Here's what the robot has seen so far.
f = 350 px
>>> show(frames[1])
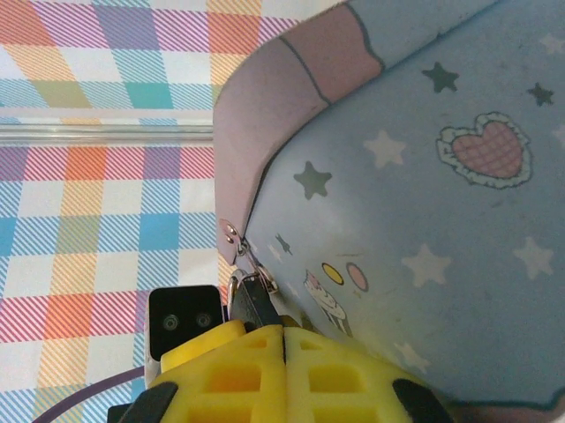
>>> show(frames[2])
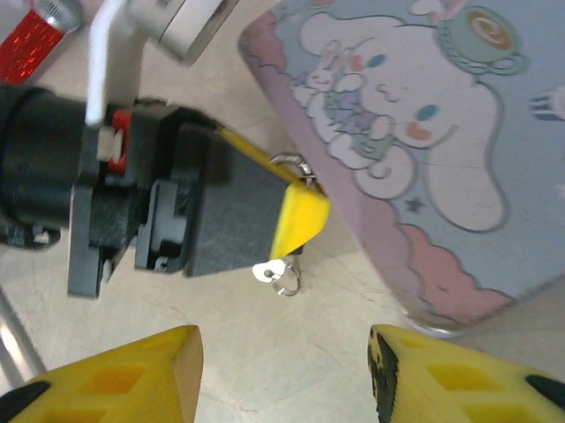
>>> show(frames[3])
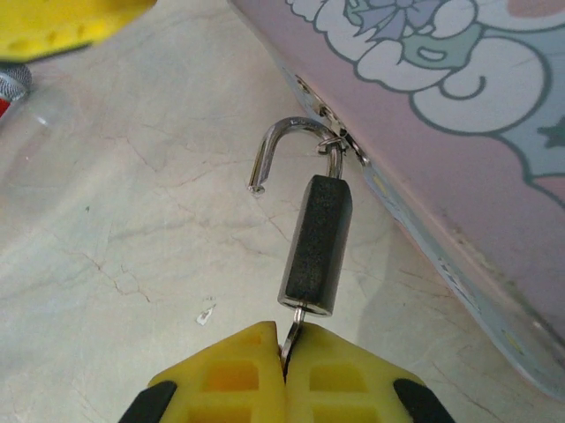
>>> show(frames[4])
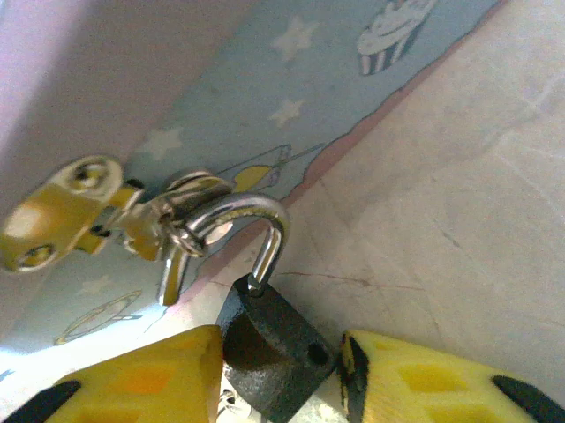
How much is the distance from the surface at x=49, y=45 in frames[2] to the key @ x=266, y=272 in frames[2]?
From the surface at x=49, y=45 in frames[2] to the key @ x=266, y=272 in frames[2] it is 42.1 cm.
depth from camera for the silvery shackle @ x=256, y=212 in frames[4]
The silvery shackle @ x=256, y=212 in frames[4] lies at roughly 6.9 cm from the camera.
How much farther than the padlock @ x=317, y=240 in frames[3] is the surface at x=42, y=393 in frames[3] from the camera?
The depth gap between the padlock @ x=317, y=240 in frames[3] and the farther surface at x=42, y=393 in frames[3] is 10.5 cm.
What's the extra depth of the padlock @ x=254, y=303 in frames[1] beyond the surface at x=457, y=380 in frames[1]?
The range offset of the padlock @ x=254, y=303 in frames[1] beyond the surface at x=457, y=380 in frames[1] is 4.8 cm.
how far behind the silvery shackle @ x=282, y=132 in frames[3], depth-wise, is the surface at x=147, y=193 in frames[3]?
The front-to-back separation from the silvery shackle @ x=282, y=132 in frames[3] back to the surface at x=147, y=193 in frames[3] is 10.8 cm.
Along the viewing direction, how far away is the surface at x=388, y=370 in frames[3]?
From the lens, the surface at x=388, y=370 in frames[3] is about 6.7 cm away.
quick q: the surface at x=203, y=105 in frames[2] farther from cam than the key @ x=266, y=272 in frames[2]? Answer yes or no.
yes
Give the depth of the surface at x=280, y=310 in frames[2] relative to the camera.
The surface at x=280, y=310 in frames[2] lies at roughly 19.4 cm from the camera.
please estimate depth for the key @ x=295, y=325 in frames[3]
The key @ x=295, y=325 in frames[3] has a depth from the camera of 8.3 cm.
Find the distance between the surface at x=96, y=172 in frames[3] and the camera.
The distance between the lens and the surface at x=96, y=172 in frames[3] is 25.3 cm.
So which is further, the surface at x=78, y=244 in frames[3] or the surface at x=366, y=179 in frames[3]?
Out of the surface at x=78, y=244 in frames[3] and the surface at x=366, y=179 in frames[3], the one further from the camera is the surface at x=78, y=244 in frames[3].
